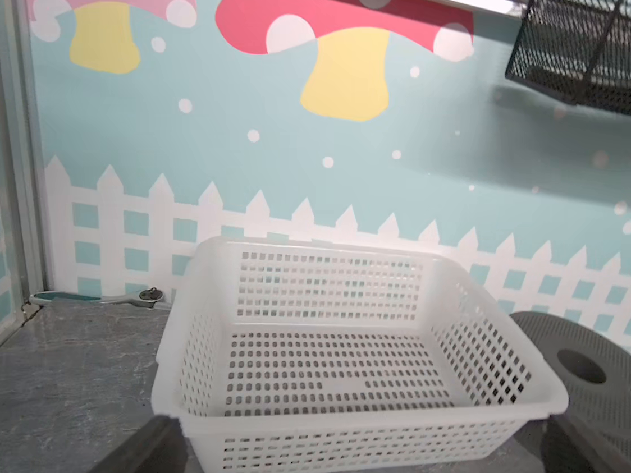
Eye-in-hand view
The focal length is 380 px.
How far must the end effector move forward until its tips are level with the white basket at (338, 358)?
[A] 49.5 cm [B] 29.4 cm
B
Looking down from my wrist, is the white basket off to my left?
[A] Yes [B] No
A
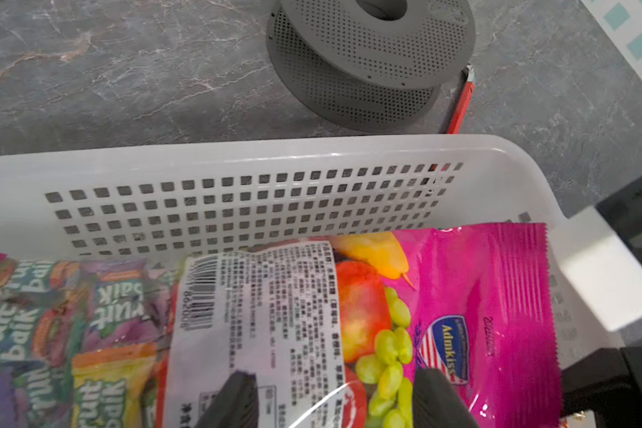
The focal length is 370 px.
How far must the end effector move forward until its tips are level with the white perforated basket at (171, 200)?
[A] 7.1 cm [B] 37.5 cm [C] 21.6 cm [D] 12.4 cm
D
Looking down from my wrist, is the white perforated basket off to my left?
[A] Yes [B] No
A
